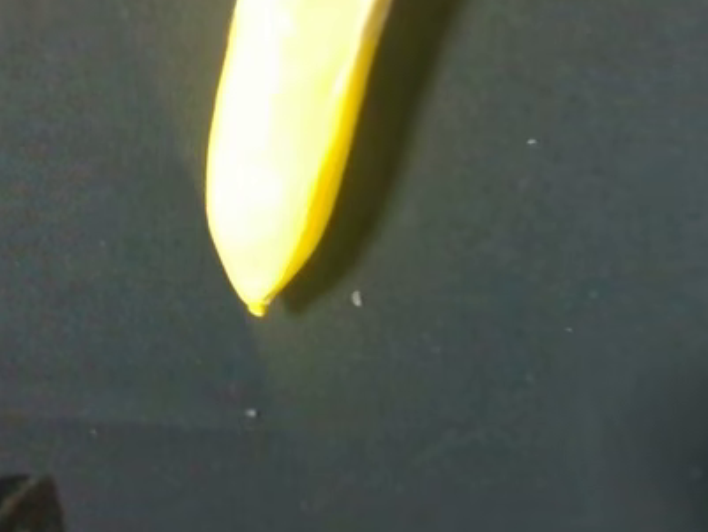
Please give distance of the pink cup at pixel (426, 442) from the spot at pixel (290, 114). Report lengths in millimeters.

I can't tell, because I don't see any pink cup.

Say how much deeper the spot at pixel (228, 334) sits than the banana at pixel (309, 59). Report lengths in millimeters.

Along the optical axis, the spot at pixel (228, 334) is offset behind the banana at pixel (309, 59) by 43mm.

